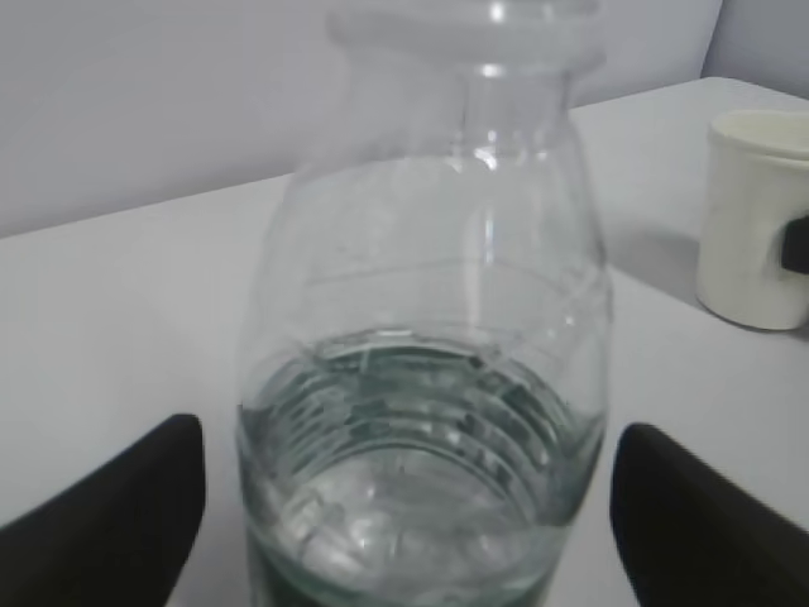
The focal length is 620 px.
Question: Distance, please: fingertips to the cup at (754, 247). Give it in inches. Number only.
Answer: 8.5

